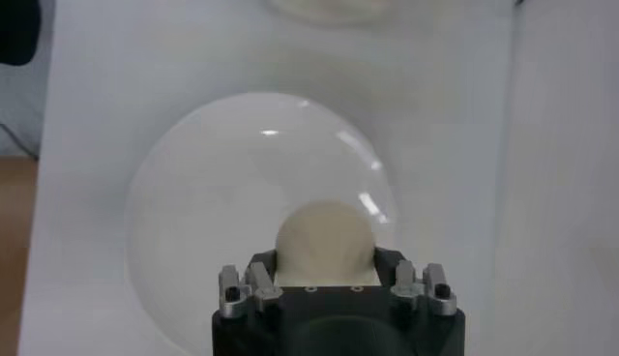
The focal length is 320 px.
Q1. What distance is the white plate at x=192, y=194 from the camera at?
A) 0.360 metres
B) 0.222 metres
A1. A) 0.360 metres

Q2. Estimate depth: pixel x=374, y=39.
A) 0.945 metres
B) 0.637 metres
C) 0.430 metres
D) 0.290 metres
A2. C) 0.430 metres

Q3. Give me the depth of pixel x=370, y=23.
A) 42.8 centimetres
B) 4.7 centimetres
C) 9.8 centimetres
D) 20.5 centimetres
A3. A) 42.8 centimetres

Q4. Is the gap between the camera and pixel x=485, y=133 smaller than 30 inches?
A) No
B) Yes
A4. B) Yes

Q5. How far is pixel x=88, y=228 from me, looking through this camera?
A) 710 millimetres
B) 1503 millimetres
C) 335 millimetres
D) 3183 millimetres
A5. C) 335 millimetres

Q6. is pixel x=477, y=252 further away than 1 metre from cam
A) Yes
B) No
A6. B) No

